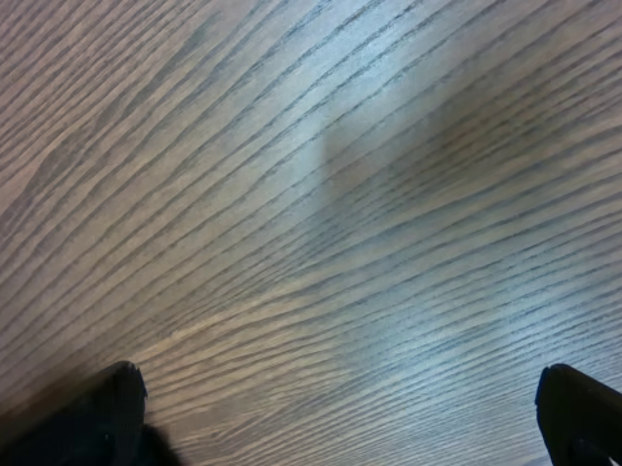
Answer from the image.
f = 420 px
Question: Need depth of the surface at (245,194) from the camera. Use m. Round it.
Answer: That's 0.21 metres.

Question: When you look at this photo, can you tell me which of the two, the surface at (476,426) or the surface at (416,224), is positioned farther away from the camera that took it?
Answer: Looks like the surface at (476,426).

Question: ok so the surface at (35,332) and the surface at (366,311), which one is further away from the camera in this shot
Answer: Probably the surface at (35,332).

